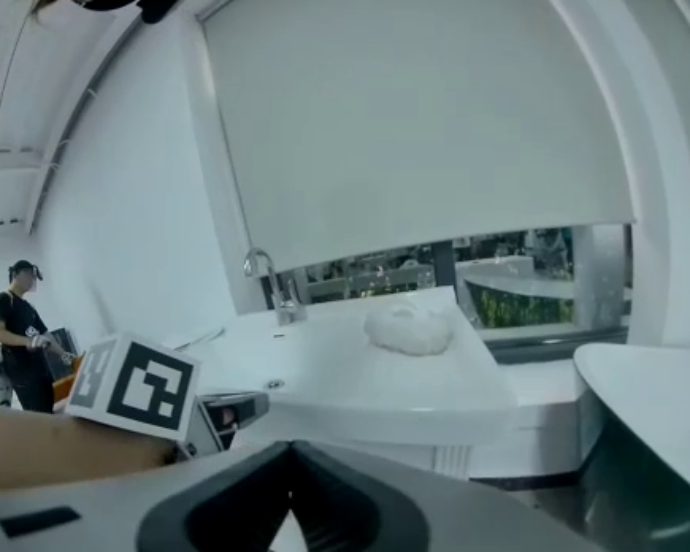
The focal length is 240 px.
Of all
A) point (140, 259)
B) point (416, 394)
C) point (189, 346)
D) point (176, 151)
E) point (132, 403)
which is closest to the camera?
point (132, 403)

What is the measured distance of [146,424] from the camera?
0.315 feet

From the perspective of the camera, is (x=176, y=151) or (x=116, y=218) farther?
(x=116, y=218)

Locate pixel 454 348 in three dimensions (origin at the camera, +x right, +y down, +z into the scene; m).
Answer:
(0.192, 0.118, 0.393)

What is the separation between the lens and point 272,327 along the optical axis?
764mm

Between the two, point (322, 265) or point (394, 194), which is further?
point (322, 265)

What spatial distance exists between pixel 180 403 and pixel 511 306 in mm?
1727

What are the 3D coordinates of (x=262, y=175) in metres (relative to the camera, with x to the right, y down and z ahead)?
(-0.332, -0.435, 0.950)

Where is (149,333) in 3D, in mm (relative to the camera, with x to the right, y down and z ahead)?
(-1130, 310, 1075)

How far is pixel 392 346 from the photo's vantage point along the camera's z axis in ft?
1.434

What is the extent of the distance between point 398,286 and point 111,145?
1998 millimetres

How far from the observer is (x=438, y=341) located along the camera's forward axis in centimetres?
39.6

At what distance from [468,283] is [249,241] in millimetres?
1335

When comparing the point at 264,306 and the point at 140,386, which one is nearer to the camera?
the point at 140,386

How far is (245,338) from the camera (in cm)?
75.5

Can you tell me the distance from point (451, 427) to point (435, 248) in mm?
740

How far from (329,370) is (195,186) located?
0.892 metres

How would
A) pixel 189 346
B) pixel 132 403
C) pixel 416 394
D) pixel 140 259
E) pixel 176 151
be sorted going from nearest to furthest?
pixel 132 403 → pixel 416 394 → pixel 189 346 → pixel 176 151 → pixel 140 259

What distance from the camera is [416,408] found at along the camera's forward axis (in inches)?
8.79

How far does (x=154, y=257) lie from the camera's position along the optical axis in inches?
37.86

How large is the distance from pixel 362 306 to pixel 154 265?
104.3 centimetres

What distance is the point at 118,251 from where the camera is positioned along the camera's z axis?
1.056 m

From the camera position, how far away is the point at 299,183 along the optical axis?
0.918 meters
